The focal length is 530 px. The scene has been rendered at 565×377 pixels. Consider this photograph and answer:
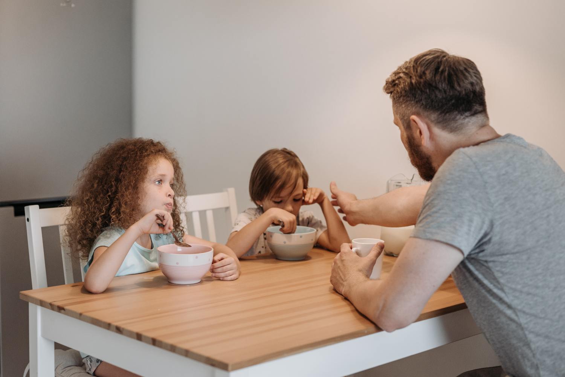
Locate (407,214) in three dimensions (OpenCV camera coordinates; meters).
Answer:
(0.35, 0.07, 1.51)

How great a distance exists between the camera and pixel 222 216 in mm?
2844

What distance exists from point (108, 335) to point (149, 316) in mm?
85

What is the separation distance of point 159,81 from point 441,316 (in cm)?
250

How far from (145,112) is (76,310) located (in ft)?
7.83

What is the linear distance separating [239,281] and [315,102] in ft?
3.56

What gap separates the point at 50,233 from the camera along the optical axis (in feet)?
7.93

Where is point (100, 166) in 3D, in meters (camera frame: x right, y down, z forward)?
(-0.55, -0.07, 1.62)

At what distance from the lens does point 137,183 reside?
1.54 m

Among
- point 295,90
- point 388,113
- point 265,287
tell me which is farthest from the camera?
point 295,90

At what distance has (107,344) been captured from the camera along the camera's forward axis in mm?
1049

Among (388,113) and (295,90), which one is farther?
(295,90)

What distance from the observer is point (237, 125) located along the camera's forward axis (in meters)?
2.67

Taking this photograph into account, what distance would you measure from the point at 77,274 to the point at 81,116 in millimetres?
1200

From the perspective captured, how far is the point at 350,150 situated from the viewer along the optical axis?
2127 mm

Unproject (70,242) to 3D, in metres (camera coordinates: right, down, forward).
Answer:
(-0.61, 0.16, 1.54)

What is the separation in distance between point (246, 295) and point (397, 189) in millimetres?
579

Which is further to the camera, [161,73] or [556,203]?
[161,73]

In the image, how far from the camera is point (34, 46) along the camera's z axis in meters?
2.85

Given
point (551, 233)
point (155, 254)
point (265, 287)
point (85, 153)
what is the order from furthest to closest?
point (85, 153) → point (155, 254) → point (265, 287) → point (551, 233)

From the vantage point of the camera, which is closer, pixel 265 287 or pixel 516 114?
pixel 265 287

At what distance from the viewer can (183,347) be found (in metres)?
0.88

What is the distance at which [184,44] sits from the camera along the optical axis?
119 inches
